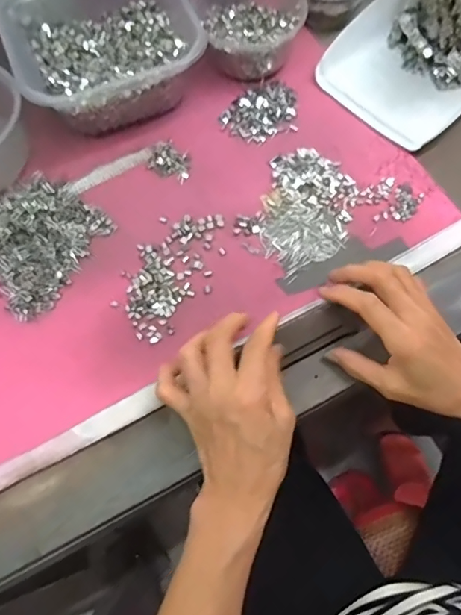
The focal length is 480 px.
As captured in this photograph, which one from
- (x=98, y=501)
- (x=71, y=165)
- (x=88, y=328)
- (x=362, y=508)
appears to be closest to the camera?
(x=98, y=501)

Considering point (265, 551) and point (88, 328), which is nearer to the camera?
point (88, 328)

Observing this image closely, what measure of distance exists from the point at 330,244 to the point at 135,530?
2.738 feet

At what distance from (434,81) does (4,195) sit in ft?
1.494

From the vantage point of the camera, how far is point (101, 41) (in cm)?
51.6

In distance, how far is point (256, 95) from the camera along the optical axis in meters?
0.497

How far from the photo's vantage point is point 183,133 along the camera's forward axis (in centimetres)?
48.8

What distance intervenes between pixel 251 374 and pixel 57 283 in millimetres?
201

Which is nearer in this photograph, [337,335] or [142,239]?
[337,335]

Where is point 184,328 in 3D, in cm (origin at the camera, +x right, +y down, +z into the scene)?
(-3.9, 1.8, 41.6)

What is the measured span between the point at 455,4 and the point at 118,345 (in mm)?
496

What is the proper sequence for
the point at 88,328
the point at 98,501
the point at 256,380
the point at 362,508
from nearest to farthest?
the point at 256,380 < the point at 98,501 < the point at 88,328 < the point at 362,508

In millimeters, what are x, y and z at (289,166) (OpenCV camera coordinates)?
(57, -138, 468)

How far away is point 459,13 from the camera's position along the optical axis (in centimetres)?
50.5

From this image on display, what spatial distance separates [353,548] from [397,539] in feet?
0.242

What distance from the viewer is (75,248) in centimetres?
44.5

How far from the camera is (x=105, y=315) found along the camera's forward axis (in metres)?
0.422

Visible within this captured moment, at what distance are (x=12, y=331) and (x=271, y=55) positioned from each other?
361mm

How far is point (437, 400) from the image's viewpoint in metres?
0.365

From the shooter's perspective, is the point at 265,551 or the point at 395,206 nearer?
the point at 395,206

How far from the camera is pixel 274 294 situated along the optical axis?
0.426 meters

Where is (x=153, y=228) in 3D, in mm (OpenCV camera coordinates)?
(-72, -74, 453)

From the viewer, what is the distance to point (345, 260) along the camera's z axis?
1.422 ft
